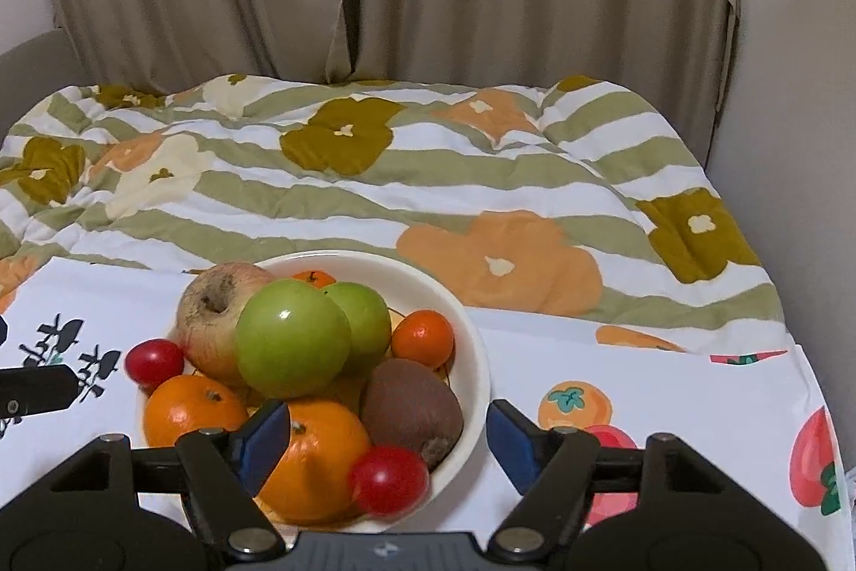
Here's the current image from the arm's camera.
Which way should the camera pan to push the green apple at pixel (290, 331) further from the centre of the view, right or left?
right
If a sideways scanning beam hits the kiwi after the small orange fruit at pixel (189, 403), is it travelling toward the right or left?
right
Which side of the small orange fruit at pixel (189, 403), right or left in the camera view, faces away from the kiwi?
left
